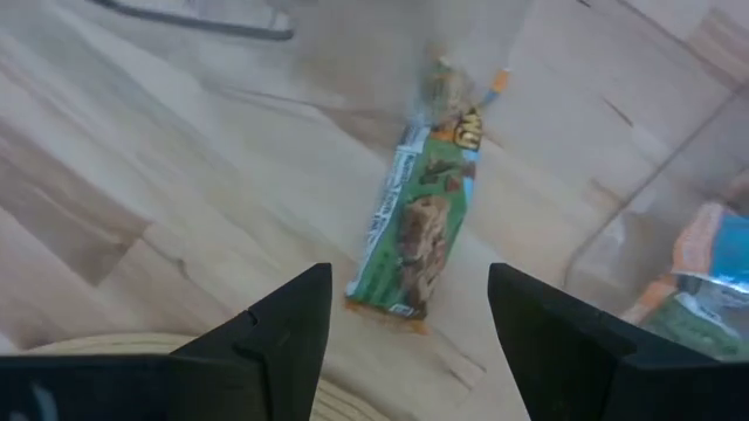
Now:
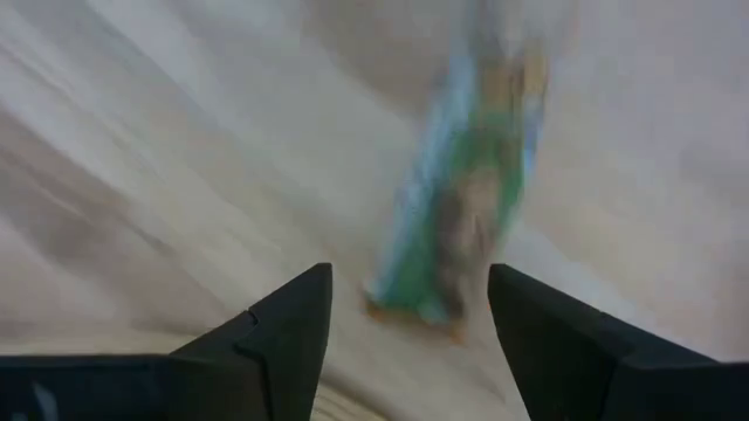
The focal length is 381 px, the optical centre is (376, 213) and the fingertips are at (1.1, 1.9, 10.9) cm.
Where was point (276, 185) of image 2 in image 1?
[272, 210]
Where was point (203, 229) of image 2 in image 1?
[211, 248]
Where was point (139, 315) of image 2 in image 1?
[158, 322]
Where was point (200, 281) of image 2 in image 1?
[209, 291]
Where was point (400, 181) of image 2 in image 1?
[372, 207]
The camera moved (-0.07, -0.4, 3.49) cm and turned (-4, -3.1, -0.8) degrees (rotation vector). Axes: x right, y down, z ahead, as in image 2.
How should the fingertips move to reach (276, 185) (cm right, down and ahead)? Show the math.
Match in image 1: (272, 210)
Lens distortion: small
Without the rotation = (272, 210) rotated by (4, 3.1, 0.8) degrees = (294, 182)
Parallax in x = 294 - 276 = 18 px
Pixels from centre = 294 - 376 = -82 px
Depth = (focal length · move right - pixels from centre · move ahead) / parallax = (381 · (-0.07) - (-82) · 3.49) / 18 = (-26.67 - (-286.18)) / 18 = 259.51 / 18 = 14.4 cm
Right of the camera = (x - centre x) · depth / focal length = (276 - 376) · 14.4 / 381 = -3.8 cm
Down from the camera = (y - centre y) · depth / focal length = (185 - 213) · 14.4 / 381 = -1.1 cm
Offset = (right, down, depth) - fingertips = (-3.8, -1.1, 14.4) - (1.1, 1.9, 10.9) = (-4.9, -3.0, 3.5) cm
Would closing now pinch that exact spot? no
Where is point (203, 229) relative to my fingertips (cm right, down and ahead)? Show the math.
Match in image 1: (211, 248)
Lens distortion: small
Without the rotation = (211, 248) rotated by (4, 3.1, 0.8) degrees = (235, 219)
Parallax in x = 235 - 203 = 32 px
Pixels from centre = 235 - 376 = -141 px
Depth = (focal length · move right - pixels from centre · move ahead) / parallax = (381 · (-0.07) - (-141) · 3.49) / 32 = (-26.67 - (-492.09)) / 32 = 465.42 / 32 = 14.5 cm
Right of the camera = (x - centre x) · depth / focal length = (203 - 376) · 14.5 / 381 = -6.6 cm
Down from the camera = (y - centre y) · depth / focal length = (229 - 213) · 14.5 / 381 = 0.6 cm
Offset = (right, down, depth) - fingertips = (-6.6, 0.6, 14.5) - (1.1, 1.9, 10.9) = (-7.7, -1.3, 3.6) cm
Would closing now pinch that exact spot? no
